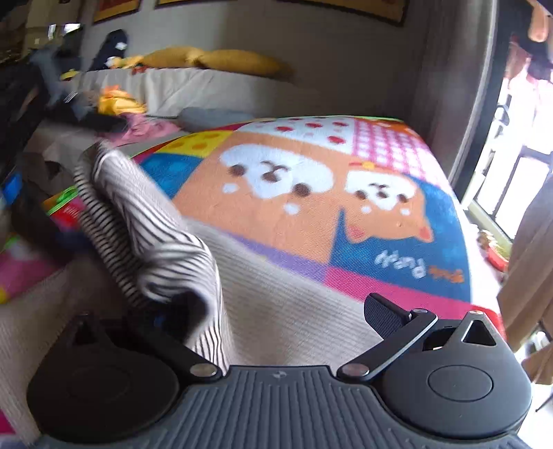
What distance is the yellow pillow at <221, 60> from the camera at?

101.5 centimeters

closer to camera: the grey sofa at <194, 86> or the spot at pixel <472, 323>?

the spot at pixel <472, 323>

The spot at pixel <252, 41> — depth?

111.4 centimeters

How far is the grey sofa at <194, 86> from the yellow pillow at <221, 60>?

19.6 centimeters

